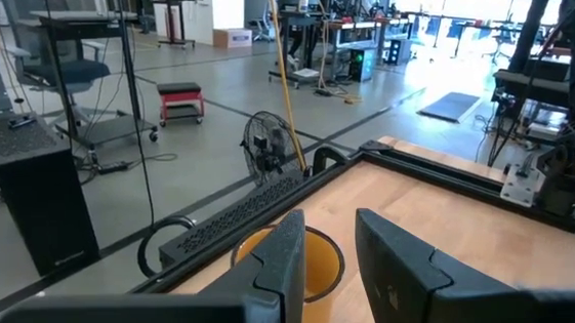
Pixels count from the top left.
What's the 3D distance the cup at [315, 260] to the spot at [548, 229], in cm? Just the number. 45.7
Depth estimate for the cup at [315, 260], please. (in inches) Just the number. 14.8
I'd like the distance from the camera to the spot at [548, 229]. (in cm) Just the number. 55.5
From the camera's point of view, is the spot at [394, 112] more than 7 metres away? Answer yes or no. No
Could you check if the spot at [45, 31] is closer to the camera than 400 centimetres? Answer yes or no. Yes
